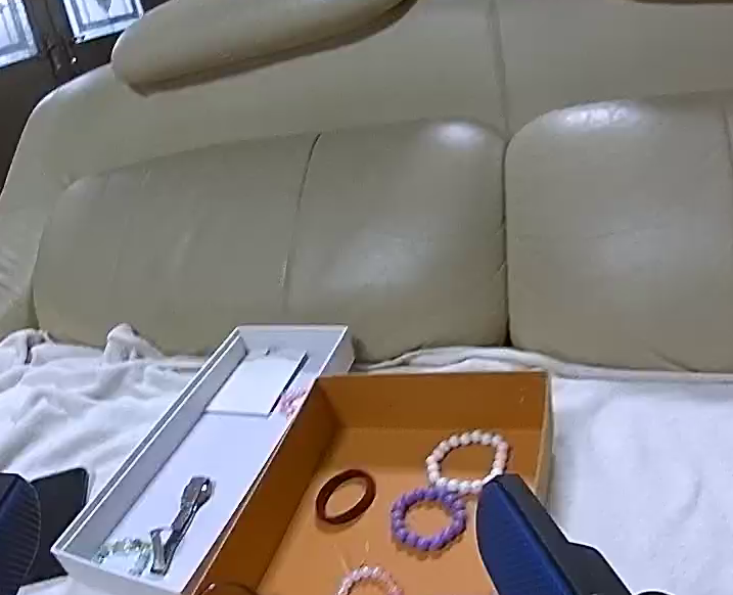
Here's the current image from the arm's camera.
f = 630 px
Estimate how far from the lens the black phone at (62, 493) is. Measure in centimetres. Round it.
About 53 cm.
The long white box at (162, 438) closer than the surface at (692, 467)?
No.
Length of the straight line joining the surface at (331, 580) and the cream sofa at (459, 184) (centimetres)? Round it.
About 43 cm.
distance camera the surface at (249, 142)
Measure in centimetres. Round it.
About 83 cm.
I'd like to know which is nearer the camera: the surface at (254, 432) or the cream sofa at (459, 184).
The surface at (254, 432).
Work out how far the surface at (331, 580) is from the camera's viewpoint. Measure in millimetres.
About 409 mm.
